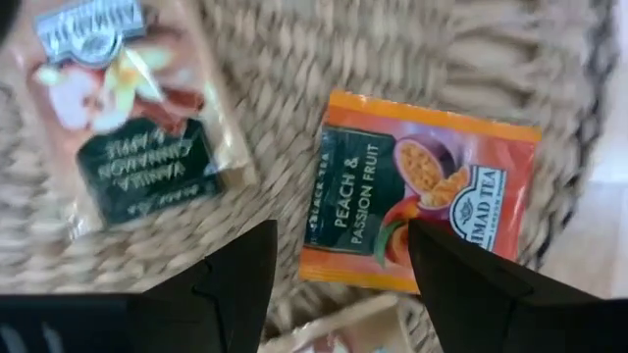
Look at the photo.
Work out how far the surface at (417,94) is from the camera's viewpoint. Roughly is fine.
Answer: 4 inches.
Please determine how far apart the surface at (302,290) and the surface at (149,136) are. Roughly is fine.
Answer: 3 inches.
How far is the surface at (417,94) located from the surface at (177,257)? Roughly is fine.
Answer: 4 inches.
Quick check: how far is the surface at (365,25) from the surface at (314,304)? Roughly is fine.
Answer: 4 inches.
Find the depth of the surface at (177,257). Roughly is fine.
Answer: 4 inches.
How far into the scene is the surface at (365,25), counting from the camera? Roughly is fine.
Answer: 4 inches.
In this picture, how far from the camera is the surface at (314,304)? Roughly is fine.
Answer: 5 inches.
